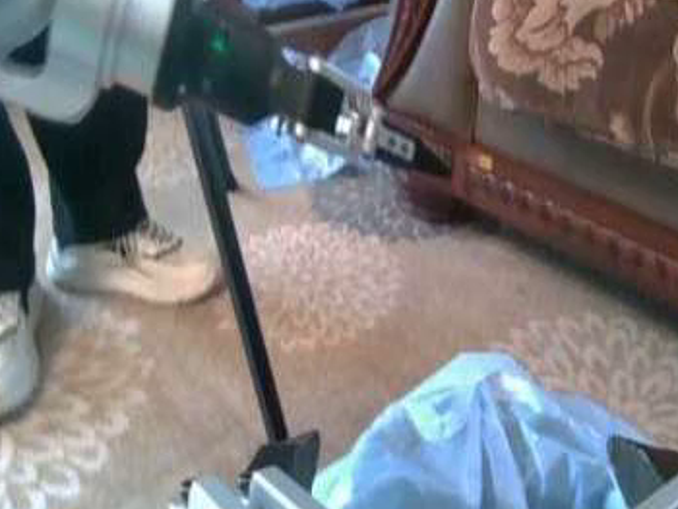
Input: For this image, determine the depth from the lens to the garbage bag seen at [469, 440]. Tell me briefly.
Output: Approximately 42.3 centimeters.
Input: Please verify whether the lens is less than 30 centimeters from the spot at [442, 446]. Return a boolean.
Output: false
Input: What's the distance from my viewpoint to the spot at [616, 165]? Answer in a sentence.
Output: That's 87.2 centimeters.
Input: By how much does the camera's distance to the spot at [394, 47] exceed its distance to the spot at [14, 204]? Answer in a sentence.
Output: The spot at [394, 47] is farther by 24.0 centimeters.
